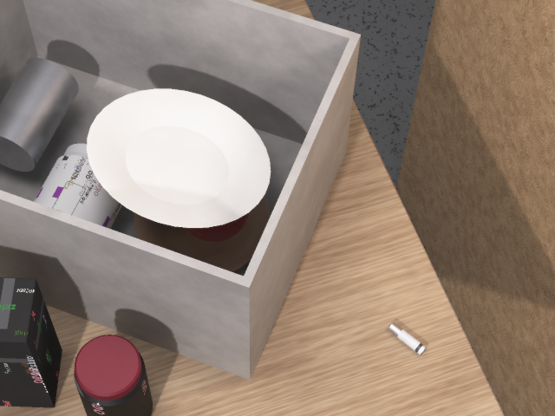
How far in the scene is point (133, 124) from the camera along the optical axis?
1.195 m

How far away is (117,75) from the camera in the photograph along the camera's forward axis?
4.505 feet

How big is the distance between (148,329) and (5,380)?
0.504 feet

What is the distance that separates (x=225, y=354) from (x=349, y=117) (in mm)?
297

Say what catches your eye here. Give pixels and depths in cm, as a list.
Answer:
- mug [34, 112]: 124.8 cm
- jar [112, 378]: 107.7 cm

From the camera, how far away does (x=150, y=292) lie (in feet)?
3.633

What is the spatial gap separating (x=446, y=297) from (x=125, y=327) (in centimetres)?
34.5

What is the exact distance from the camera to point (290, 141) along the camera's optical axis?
53.13 inches

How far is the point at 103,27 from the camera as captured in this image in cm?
129.8

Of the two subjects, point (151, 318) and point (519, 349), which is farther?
point (519, 349)

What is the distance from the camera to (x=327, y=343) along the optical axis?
1.228 meters

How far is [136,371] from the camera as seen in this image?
1081mm

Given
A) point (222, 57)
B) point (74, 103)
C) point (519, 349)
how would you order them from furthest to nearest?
point (519, 349) > point (74, 103) > point (222, 57)

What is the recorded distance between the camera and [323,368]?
1214mm

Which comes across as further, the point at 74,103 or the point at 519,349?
the point at 519,349

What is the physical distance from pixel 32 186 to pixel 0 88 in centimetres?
12.1

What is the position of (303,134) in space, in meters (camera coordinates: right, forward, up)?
(0.029, 1.331, 0.084)

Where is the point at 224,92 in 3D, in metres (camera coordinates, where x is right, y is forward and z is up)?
(-0.060, 1.318, 0.131)
